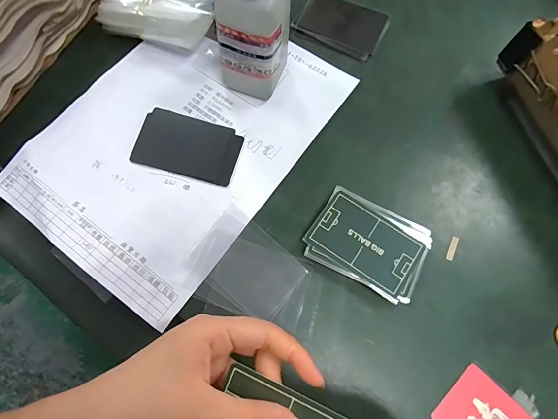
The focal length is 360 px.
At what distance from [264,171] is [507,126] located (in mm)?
238

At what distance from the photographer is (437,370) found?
284 mm

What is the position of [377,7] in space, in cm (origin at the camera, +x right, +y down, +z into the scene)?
(10.6, -21.9, 39.4)

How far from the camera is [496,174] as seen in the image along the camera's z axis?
34.1 centimetres

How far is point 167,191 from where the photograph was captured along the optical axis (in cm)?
31.7

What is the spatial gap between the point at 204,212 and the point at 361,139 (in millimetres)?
163

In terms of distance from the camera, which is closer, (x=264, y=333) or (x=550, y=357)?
(x=264, y=333)

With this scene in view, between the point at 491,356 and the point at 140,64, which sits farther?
the point at 140,64

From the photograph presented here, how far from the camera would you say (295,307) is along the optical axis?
29.3 cm

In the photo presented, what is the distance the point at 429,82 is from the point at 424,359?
0.26 meters

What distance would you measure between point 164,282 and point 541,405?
1.000ft

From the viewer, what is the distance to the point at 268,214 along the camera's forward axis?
0.32 meters

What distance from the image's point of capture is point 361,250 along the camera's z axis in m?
0.29

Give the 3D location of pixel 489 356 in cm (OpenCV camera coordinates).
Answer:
(16.4, 11.5, 29.0)

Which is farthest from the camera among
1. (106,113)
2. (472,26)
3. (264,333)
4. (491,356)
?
(472,26)

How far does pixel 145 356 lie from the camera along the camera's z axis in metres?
0.21

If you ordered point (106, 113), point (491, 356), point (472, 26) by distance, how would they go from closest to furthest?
point (491, 356), point (106, 113), point (472, 26)

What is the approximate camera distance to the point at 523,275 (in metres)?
0.31

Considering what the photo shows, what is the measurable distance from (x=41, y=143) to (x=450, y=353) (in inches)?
15.62

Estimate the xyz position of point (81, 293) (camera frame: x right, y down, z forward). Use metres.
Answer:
(-0.172, 0.073, 0.300)

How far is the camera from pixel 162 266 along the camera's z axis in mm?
295

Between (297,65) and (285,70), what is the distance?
13mm

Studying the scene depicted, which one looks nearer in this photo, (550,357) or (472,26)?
(550,357)
